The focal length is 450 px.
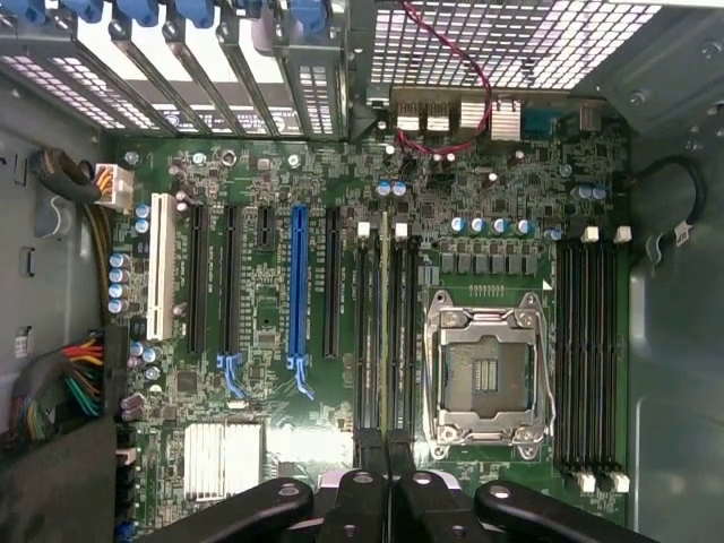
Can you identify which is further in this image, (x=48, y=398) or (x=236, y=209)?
(x=236, y=209)

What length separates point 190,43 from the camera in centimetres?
17.2

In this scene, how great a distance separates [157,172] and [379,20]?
167 millimetres

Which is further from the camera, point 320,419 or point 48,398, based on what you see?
point 320,419

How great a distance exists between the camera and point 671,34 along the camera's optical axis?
177 mm

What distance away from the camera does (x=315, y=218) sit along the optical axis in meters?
0.275

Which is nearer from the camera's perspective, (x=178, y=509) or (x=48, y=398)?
(x=48, y=398)

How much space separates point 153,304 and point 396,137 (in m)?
0.177

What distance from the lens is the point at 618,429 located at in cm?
27.5

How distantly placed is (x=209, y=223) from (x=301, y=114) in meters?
0.089

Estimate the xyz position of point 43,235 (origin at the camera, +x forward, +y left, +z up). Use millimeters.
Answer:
(222, 160, 21)

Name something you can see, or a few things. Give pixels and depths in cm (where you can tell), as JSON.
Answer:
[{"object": "ram", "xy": [385, 328]}, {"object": "empty CPU socket", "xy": [488, 373], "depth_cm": 27.3}]

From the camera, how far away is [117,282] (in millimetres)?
266

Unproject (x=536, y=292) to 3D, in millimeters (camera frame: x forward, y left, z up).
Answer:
(277, -110, -10)

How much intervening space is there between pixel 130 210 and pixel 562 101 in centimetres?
26.5

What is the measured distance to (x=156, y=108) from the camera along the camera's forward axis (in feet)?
0.764

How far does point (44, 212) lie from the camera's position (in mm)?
222

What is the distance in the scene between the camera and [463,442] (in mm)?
269
